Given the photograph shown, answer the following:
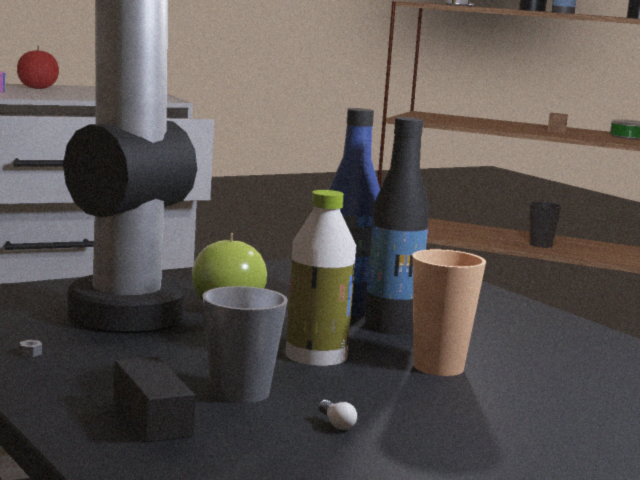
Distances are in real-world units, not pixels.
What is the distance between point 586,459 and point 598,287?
357.7cm

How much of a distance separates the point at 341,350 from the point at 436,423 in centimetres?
16.6

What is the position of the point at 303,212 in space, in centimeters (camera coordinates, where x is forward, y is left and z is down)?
(544.6, 7.9, -13.2)

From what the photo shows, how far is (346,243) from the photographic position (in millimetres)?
1097

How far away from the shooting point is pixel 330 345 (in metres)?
1.11

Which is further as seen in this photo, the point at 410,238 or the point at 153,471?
the point at 410,238

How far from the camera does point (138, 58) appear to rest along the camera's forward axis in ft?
3.71

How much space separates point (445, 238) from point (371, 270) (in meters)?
1.36

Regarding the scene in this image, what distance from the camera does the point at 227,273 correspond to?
123.1 cm

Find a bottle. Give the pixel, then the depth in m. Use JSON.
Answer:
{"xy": [321, 285], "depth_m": 1.093}

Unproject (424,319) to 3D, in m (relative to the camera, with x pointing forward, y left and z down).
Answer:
(1.097, -0.101, 0.077)

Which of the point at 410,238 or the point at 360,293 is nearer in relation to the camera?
the point at 410,238

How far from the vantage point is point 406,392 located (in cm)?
105.3

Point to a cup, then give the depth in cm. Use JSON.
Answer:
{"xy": [444, 308], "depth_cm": 108.4}

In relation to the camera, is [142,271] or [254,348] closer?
[254,348]

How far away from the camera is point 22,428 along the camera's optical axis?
0.91 metres

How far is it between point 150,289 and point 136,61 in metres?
0.24

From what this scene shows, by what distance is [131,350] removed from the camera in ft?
3.66

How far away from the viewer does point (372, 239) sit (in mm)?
1226
